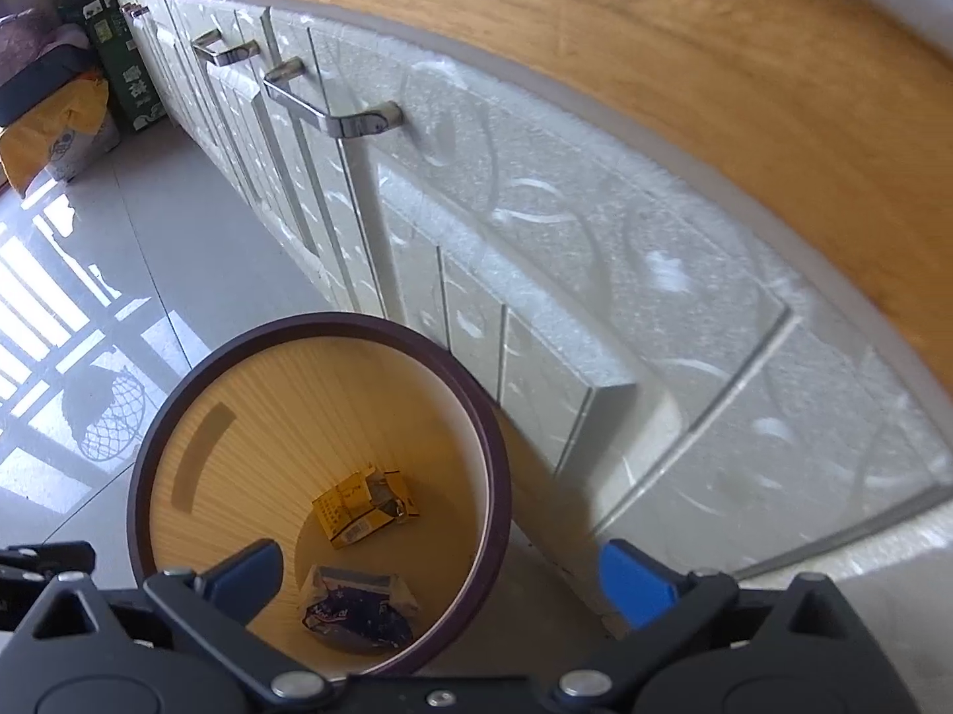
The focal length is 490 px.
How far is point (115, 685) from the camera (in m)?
0.05
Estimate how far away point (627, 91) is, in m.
0.06
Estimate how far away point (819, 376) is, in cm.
8.7
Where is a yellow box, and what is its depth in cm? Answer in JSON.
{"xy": [374, 499], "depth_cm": 49.7}
